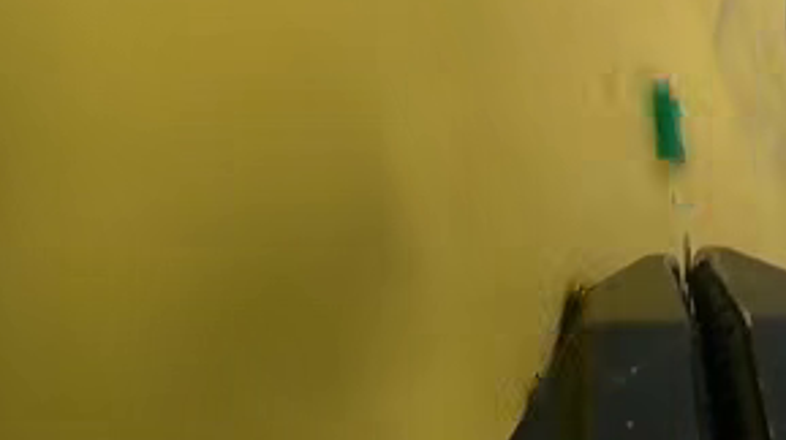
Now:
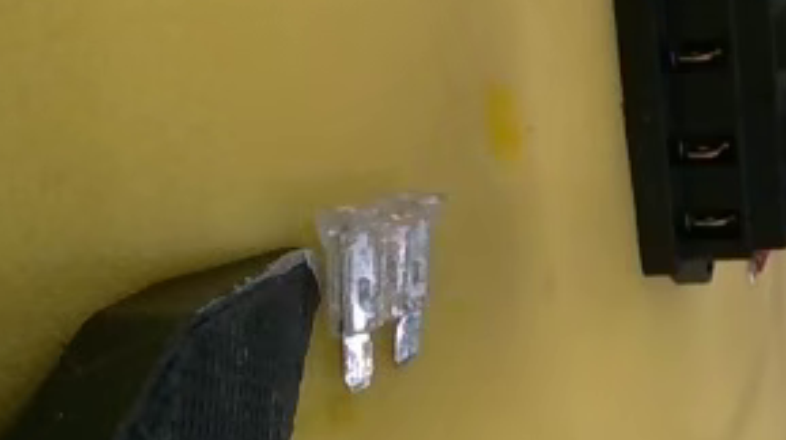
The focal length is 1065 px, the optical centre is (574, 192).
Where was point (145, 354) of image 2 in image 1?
on the gripper
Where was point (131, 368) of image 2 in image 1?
on the gripper
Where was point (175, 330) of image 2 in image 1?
on the gripper
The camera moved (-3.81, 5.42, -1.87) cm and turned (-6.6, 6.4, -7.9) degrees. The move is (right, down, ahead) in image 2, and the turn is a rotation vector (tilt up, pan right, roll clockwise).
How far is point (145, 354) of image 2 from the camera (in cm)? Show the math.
In image 1: it moves with the camera, so can't triangulate
Estimated depth ≈ 7.0 cm
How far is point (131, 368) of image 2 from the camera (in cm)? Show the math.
In image 1: it moves with the camera, so can't triangulate
Estimated depth ≈ 6.9 cm
